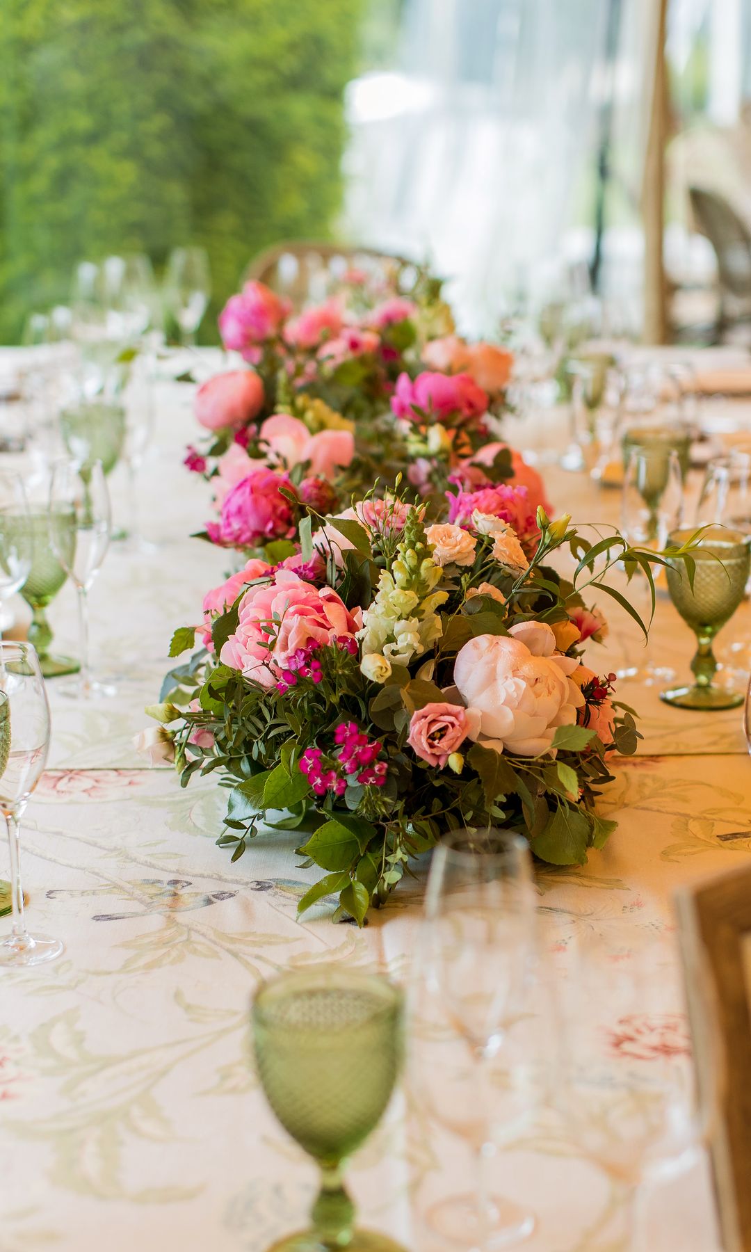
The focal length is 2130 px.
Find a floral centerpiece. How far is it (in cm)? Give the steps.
Pixel: (406, 686)
Endpoints: (150, 750), (635, 615)
Span in the image = sqrt((635 - 150)^2 + (750 - 615)^2) = 503 px
Real span: about 36.9 cm
Depth = focal length * real span / span in the image = 2130 * 36.9 / 503 = 156.3 cm
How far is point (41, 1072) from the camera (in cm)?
139.6
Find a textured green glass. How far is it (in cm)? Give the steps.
Pixel: (44, 577)
Endpoints: (40, 512), (49, 676)
Span in the image = sqrt((49 - 40)^2 + (676 - 512)^2) = 164 px
Real span: about 15.9 cm
Depth = focal length * real span / span in the image = 2130 * 15.9 / 164 = 206.5 cm
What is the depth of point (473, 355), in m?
2.477
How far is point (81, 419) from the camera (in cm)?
246.1
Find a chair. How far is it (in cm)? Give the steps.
Pixel: (319, 268)
Endpoints: (243, 275), (412, 263)
Span in the image = sqrt((412 - 243)^2 + (275 - 263)^2) = 169 px
Real span: about 33.4 cm
Depth = focal length * real span / span in the image = 2130 * 33.4 / 169 = 421.0 cm
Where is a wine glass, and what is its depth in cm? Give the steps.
Pixel: (84, 551)
Endpoints: (74, 461), (87, 699)
Span in the image = sqrt((87 - 74)^2 + (699 - 461)^2) = 238 px
Real span: about 22.5 cm
Depth = focal length * real span / span in the image = 2130 * 22.5 / 238 = 201.4 cm
